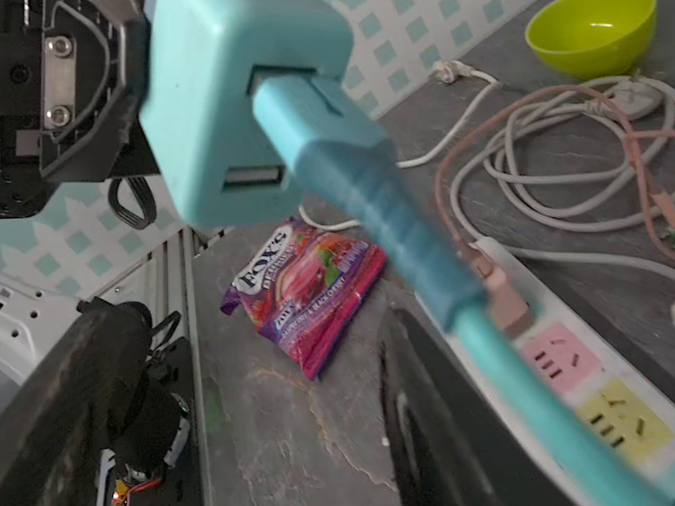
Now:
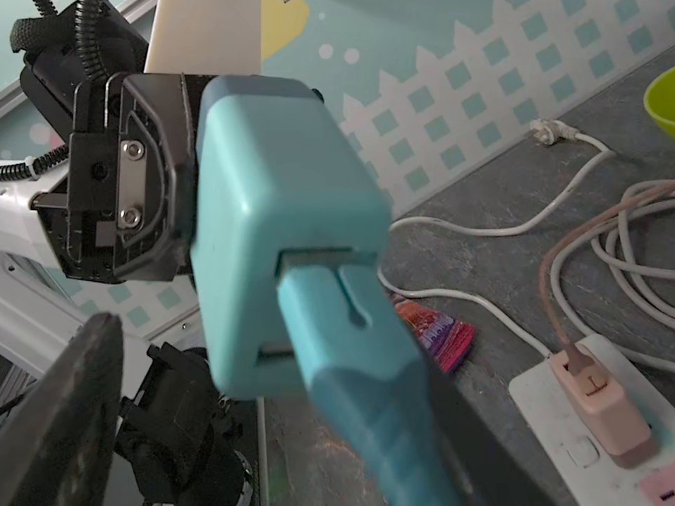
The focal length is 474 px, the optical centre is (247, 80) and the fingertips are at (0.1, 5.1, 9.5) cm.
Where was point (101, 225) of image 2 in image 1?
[22, 133]
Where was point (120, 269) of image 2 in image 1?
[50, 168]
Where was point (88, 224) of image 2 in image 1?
[7, 132]
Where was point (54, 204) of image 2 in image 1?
out of view
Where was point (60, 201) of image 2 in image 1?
out of view
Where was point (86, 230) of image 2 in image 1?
[5, 138]
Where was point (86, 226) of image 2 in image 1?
[4, 134]
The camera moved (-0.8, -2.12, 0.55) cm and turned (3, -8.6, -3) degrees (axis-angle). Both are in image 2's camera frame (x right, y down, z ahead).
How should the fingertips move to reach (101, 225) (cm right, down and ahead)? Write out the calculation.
Same point in image 1: (22, 133)
Lens distortion: small, but non-square pixels can throw off triangulation
Estimated depth ≈ 18.6 cm
Right of the camera ≈ -5.7 cm
Down from the camera ≈ 5.3 cm
From the fingertips = (right, down, depth) − fingertips = (-5.7, 5.3, 18.6) − (0.1, 5.1, 9.5) = (-5.8, 0.2, 9.1) cm
Between the fingers? no
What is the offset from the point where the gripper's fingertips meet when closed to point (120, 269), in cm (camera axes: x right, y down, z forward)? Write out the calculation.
Same point in image 1: (50, 168)
Lens distortion: small, but non-square pixels can throw off triangulation
Estimated depth ≈ 16.1 cm
Right of the camera ≈ -4.3 cm
Down from the camera ≈ 6.0 cm
From the fingertips = (right, down, depth) − fingertips = (-4.3, 6.0, 16.1) − (0.1, 5.1, 9.5) = (-4.4, 0.9, 6.6) cm
Between the fingers? no
